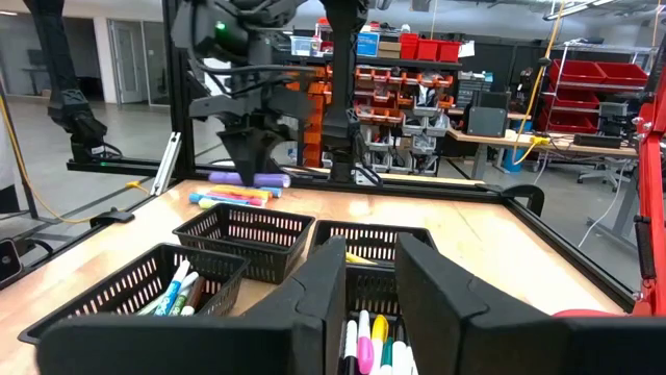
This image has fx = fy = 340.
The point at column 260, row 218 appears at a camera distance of 0.484 metres.
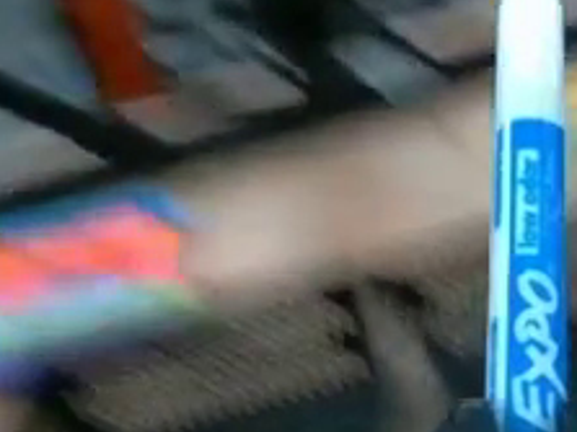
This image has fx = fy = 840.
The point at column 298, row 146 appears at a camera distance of 0.616 metres.
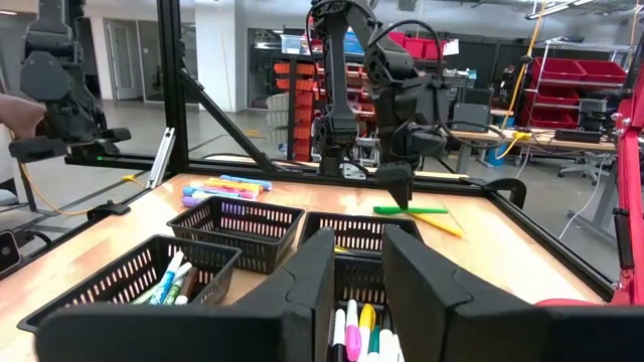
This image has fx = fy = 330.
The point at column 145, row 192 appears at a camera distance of 0.640 metres.
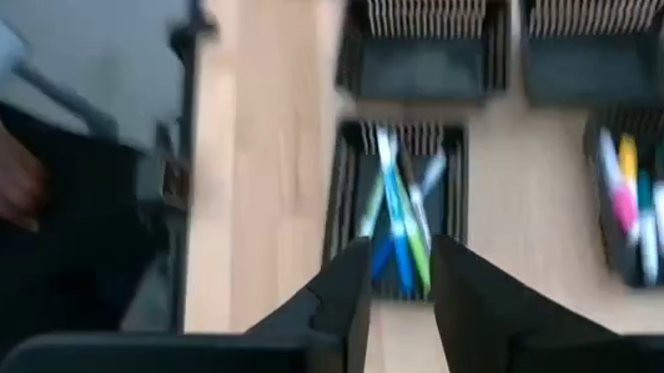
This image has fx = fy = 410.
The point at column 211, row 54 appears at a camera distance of 0.461 metres.
